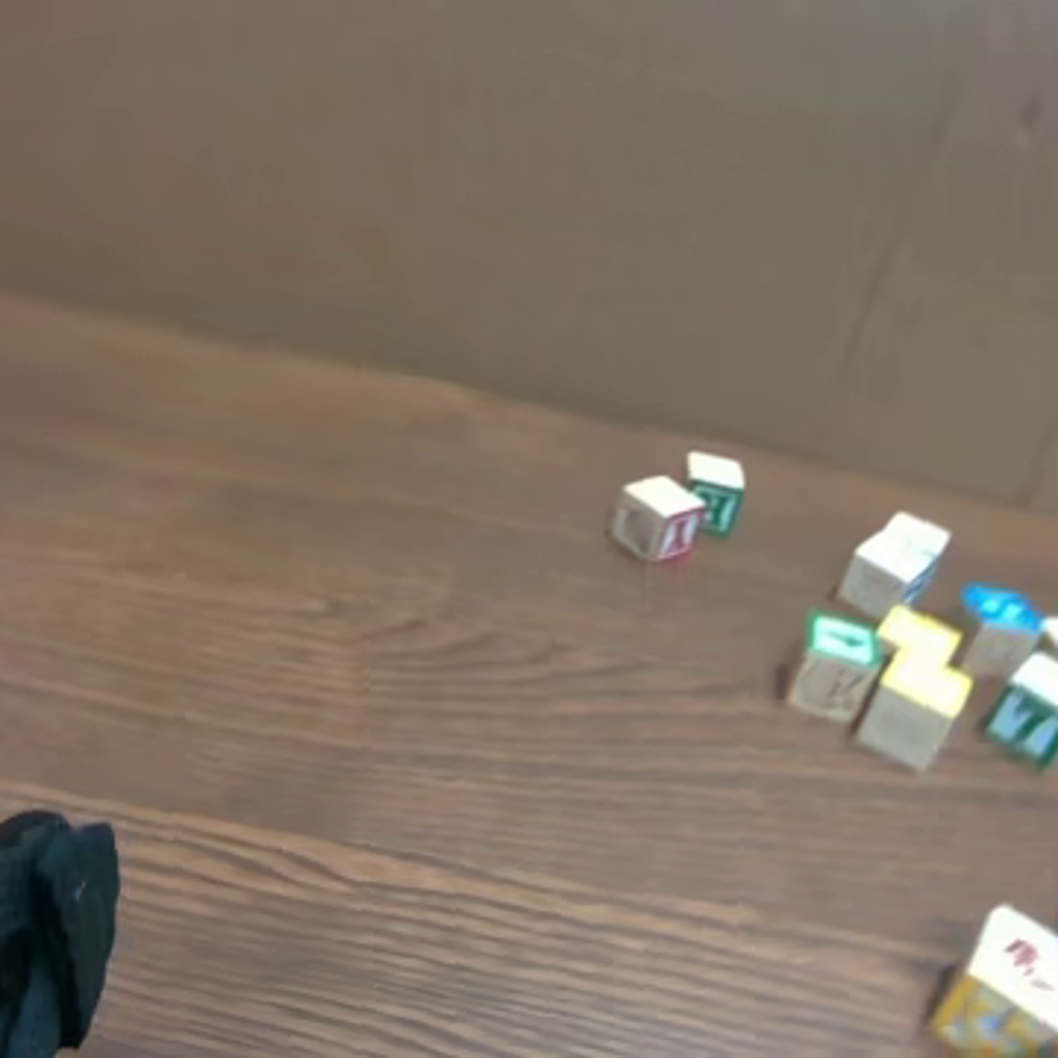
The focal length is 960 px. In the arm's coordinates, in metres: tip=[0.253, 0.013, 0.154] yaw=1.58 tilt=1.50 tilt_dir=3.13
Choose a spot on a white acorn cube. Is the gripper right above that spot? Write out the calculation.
White acorn cube: at (833, 680)
Going straight down, the gripper lands: below the picture
Error right in the picture ≈ 0.149 m
Error up in the picture ≈ 0.241 m
Picture right, in the arm's axes = (cos(yaw), sin(yaw)) = (cos(1.58), sin(1.58)) = (-0.009, 1.000)
Picture up, in the arm's axes = (-sin(yaw), cos(yaw)) = (-1.000, -0.009)
Move = error right × picture right + error up × picture up = 0.149 × (-0.009, 1.000) + 0.241 × (-1.000, -0.009) = (-0.242, 0.147) m
New position = tip + move = (0.253, 0.013) + (-0.242, 0.147) = (0.011, 0.160) m
Distance to move = √((-0.242)² + 0.147²) = 0.283 m
Lined up (within 0.02 m)? 0.283 ≥ 0.02, so no
